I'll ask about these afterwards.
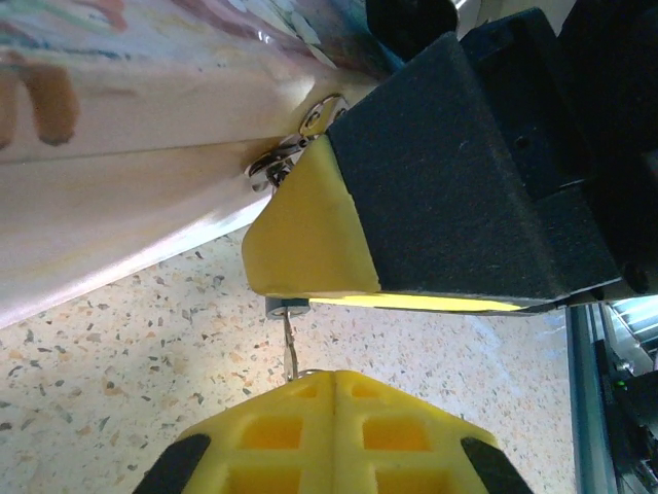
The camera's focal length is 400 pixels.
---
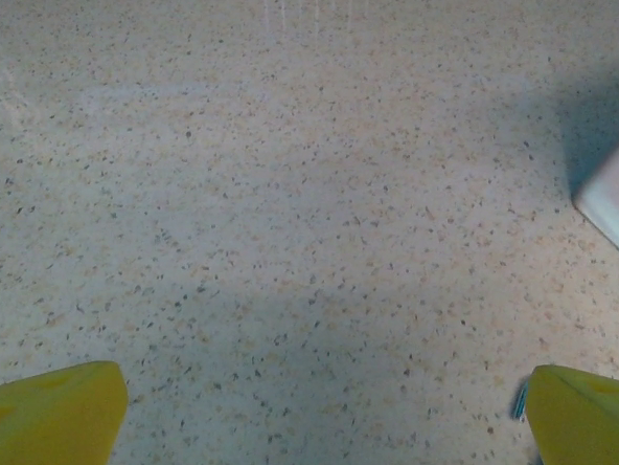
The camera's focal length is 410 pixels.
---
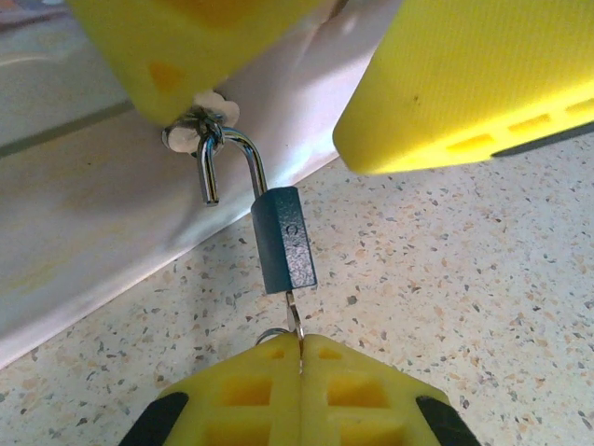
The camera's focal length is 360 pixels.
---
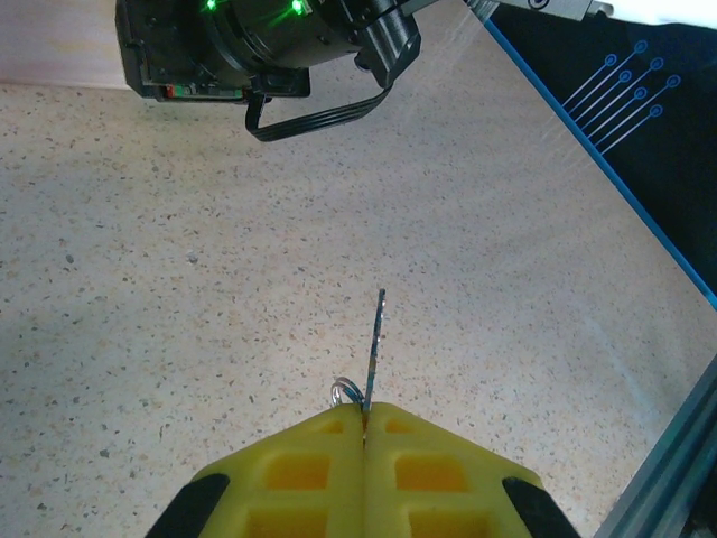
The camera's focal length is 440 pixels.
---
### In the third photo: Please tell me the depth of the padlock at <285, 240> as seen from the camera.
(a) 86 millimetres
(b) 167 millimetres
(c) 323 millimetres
a

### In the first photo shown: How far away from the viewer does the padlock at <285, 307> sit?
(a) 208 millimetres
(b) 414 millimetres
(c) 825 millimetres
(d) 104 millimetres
d

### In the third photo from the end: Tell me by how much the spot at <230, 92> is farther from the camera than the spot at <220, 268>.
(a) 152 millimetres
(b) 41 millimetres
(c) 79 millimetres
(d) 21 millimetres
c

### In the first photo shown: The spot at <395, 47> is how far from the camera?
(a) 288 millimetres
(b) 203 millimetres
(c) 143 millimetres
c

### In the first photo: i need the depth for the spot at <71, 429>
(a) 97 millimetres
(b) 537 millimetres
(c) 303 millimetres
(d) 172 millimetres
a

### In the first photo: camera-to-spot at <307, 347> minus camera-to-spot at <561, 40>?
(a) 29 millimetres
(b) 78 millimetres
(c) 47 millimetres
b

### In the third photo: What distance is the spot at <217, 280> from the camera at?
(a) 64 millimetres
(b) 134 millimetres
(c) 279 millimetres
b

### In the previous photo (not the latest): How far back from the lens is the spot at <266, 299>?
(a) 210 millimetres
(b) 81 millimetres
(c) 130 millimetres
c

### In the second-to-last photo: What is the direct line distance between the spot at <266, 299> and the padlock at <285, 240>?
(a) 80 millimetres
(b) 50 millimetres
b

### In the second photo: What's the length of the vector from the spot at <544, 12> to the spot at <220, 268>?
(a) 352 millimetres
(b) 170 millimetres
a

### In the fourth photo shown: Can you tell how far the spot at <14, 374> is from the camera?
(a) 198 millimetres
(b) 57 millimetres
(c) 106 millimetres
a

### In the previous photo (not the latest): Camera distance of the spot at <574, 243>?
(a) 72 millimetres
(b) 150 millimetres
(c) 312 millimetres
b

